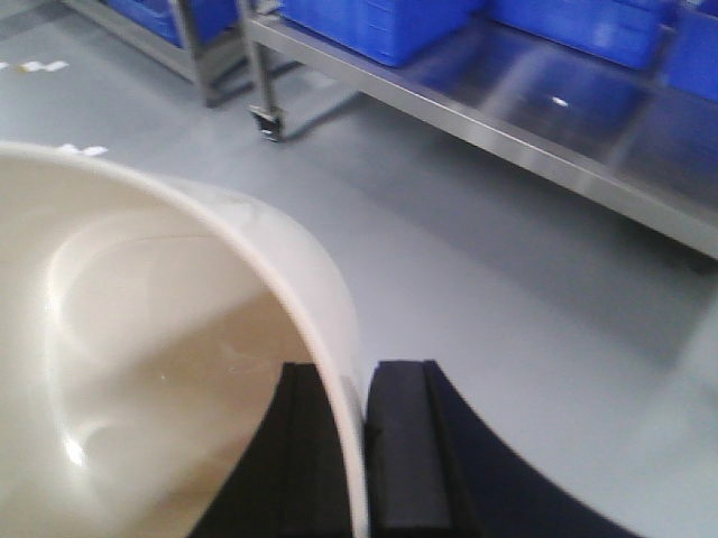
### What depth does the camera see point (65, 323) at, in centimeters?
~18.8 cm

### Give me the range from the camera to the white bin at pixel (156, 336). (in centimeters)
~19.5 cm

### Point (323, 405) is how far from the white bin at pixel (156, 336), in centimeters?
~11.4 cm

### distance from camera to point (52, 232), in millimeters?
~168 mm

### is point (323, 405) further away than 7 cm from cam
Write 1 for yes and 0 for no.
1

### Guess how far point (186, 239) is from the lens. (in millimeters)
~179 mm

